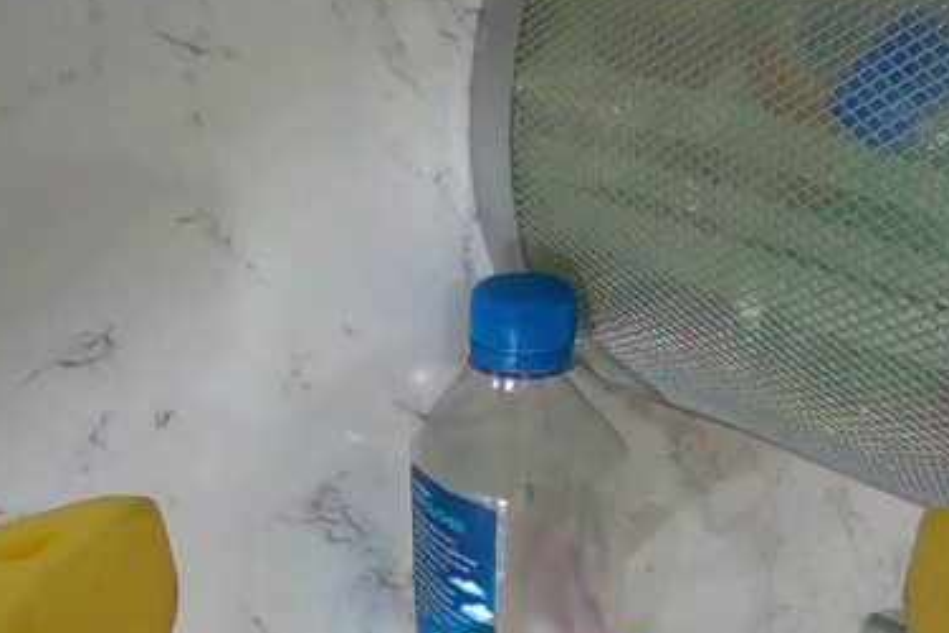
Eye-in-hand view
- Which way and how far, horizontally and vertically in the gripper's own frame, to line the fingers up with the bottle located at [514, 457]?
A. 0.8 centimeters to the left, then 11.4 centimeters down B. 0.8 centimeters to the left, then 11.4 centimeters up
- A.
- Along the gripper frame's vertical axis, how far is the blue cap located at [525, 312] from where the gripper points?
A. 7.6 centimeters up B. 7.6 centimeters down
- B.
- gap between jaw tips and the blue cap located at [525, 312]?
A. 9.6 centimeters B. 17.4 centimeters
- B.
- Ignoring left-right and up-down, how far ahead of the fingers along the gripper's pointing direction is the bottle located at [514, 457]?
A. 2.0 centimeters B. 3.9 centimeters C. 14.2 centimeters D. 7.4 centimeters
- C.
